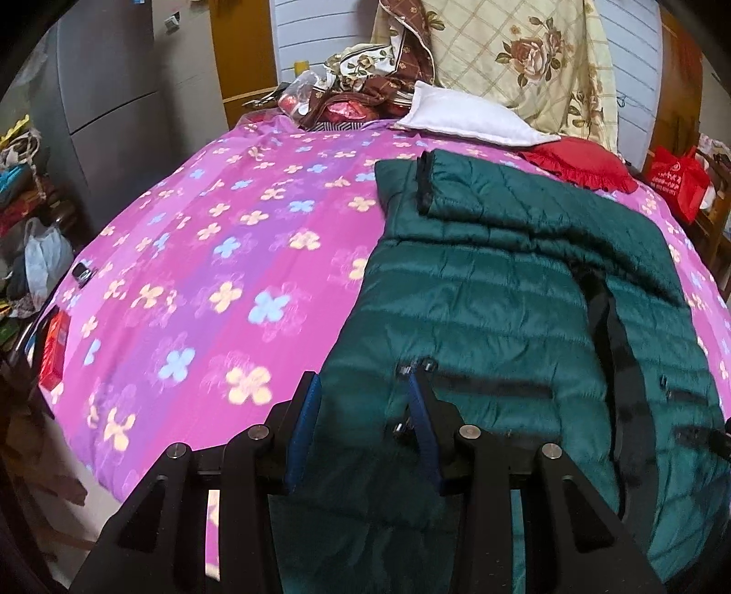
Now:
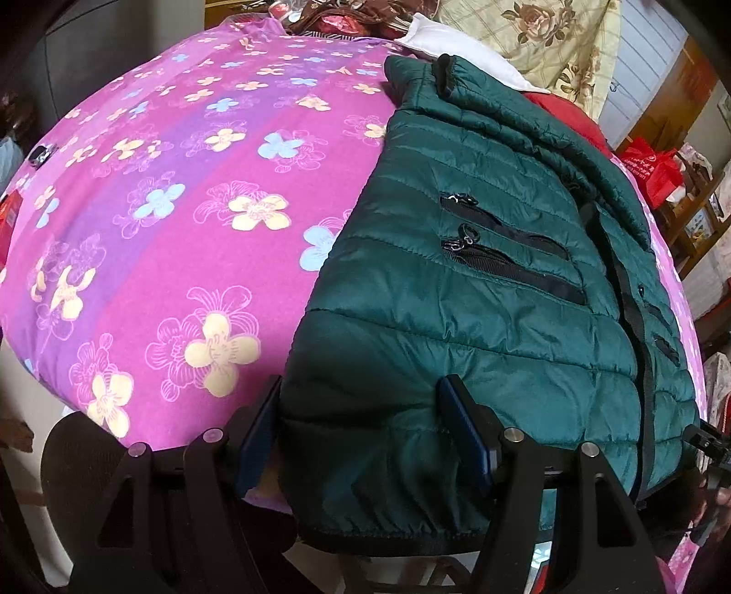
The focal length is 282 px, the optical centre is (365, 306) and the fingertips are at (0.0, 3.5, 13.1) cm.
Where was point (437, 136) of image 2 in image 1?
[410, 276]
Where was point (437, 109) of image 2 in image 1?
[416, 233]
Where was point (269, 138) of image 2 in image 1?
[259, 299]
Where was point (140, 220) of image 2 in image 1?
[164, 380]
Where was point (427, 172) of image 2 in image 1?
[386, 339]
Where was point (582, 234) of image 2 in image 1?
[582, 349]
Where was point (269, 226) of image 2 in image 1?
[255, 401]
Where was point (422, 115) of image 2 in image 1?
[402, 242]
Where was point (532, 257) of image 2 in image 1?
[496, 416]
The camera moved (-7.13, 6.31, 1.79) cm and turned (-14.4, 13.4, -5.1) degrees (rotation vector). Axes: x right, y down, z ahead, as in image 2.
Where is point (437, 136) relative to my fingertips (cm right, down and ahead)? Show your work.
In image 1: (410, 276)
Lens distortion: too large to triangulate
Estimated depth ≈ 19.9 cm
Right of the camera ≈ 5.9 cm
Down from the camera ≈ -14.2 cm
From the fingertips = (right, down, depth) − fingertips = (5.9, -14.2, 19.9) − (0.0, 3.5, 13.1) = (5.9, -17.7, 6.8) cm
Between the fingers? no
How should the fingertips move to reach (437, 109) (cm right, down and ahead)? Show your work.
In image 1: (416, 233)
Lens distortion: too large to triangulate
Estimated depth ≈ 22.1 cm
Right of the camera ≈ 7.1 cm
Down from the camera ≈ -19.4 cm
From the fingertips = (right, down, depth) − fingertips = (7.1, -19.4, 22.1) − (0.0, 3.5, 13.1) = (7.1, -22.9, 9.0) cm
Between the fingers? no
